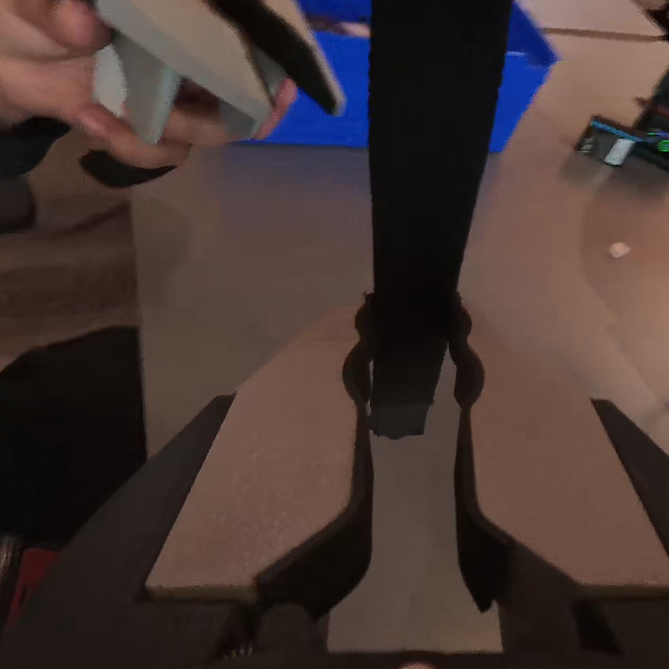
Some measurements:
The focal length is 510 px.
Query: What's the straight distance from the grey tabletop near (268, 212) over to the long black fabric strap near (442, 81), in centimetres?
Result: 33.8
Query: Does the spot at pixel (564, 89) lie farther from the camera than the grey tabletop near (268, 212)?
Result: Yes
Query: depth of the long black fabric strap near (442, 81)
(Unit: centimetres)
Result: 8.5
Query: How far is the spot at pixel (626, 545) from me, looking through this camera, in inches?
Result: 2.4
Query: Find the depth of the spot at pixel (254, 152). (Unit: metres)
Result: 0.452
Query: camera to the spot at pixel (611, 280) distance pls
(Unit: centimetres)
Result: 41.1
